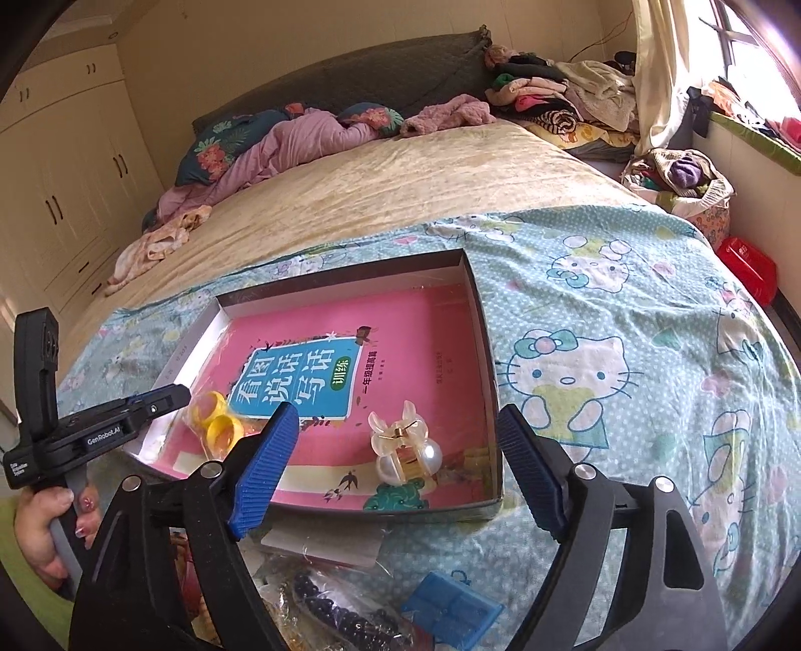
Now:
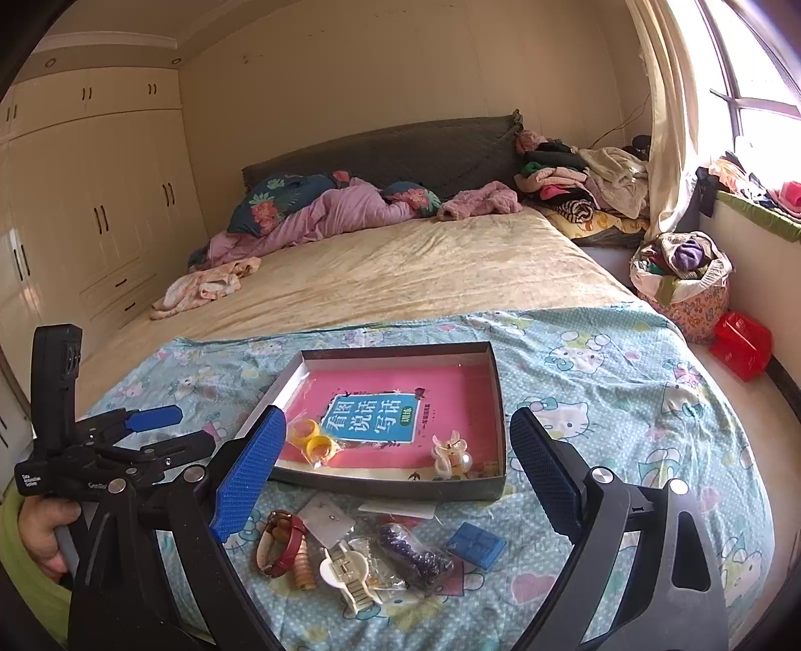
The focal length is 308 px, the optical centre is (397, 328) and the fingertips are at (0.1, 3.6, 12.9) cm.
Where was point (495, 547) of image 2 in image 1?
[482, 623]
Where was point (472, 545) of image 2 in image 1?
[442, 617]
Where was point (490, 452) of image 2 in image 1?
[474, 430]
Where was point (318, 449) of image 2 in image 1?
[222, 436]
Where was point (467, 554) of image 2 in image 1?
[434, 631]
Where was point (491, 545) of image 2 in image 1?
[475, 619]
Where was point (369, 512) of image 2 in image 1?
[277, 548]
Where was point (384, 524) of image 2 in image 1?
[301, 568]
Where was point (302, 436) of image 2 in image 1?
[203, 417]
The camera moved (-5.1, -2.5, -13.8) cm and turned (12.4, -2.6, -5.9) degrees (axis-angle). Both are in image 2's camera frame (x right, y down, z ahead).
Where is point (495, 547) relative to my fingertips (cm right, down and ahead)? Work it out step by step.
Match in image 1: (482, 623)
Lens distortion: too large to triangulate
Depth ≈ 19.0 cm
Right of the camera ≈ 7.8 cm
Down from the camera ≈ 17.4 cm
Offset = (right, down, depth) - fingertips = (7.8, 17.4, 19.0) - (0.1, 3.6, 12.9) = (7.7, 13.8, 6.1) cm
Between the fingers? no
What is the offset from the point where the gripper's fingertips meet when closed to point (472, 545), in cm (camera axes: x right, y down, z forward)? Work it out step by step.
Match in image 1: (442, 617)
Lens distortion: too large to triangulate
Depth ≈ 20.0 cm
Right of the camera ≈ 6.1 cm
Down from the camera ≈ 17.7 cm
Offset = (right, down, depth) - fingertips = (6.1, 17.7, 20.0) - (0.1, 3.6, 12.9) = (6.0, 14.1, 7.1) cm
Between the fingers? no
